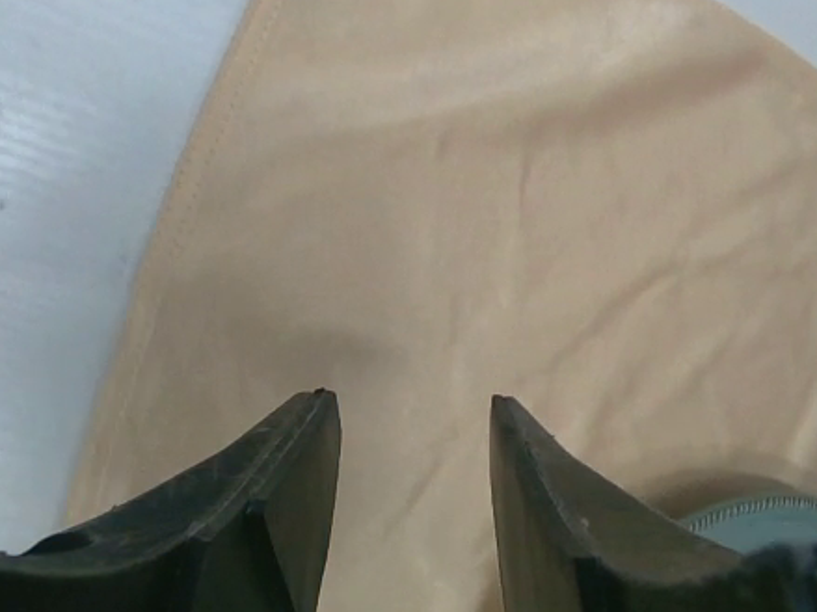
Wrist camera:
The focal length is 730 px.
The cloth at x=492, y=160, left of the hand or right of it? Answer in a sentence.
To line up with the cloth at x=492, y=160, the gripper must shift right.
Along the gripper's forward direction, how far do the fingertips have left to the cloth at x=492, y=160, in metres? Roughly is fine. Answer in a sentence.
The cloth at x=492, y=160 lies ahead of the gripper tips, along the gripper axis, by 0.09 m.
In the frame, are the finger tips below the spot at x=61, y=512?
No.
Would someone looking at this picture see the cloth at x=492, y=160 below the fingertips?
No.
